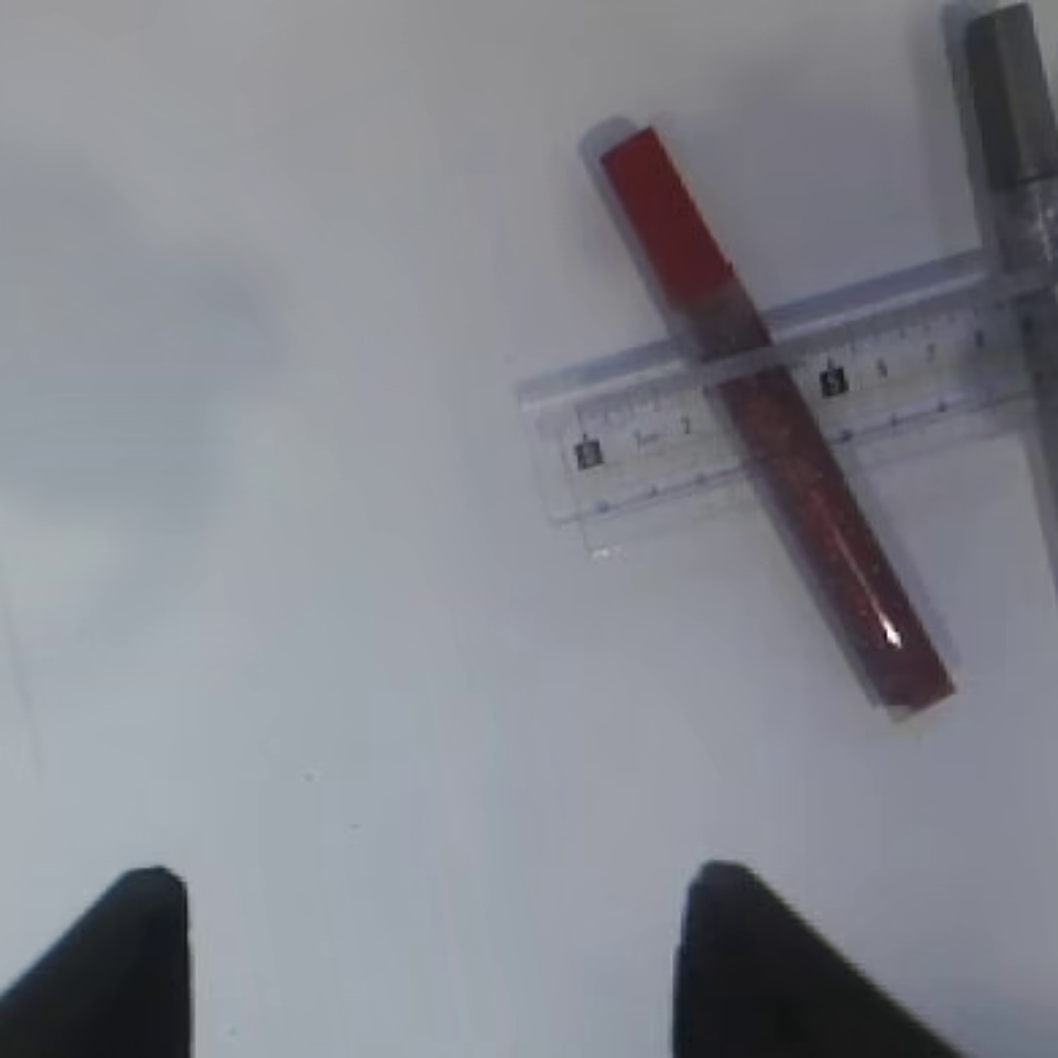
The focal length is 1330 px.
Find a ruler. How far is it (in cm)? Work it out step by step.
Position in the image: (907, 359)
Edges: (889, 278), (938, 447)
Size in the image = √((938 − 889)² + (447 − 278)²) = 176 px
Actual size ≈ 3.6 cm
Depth = focal length × actual size ÷ size in the image = 1330 × 3.6 ÷ 176 = 27.2 cm
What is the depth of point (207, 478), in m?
0.262
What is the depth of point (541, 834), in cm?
27.8
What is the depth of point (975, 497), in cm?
27.6
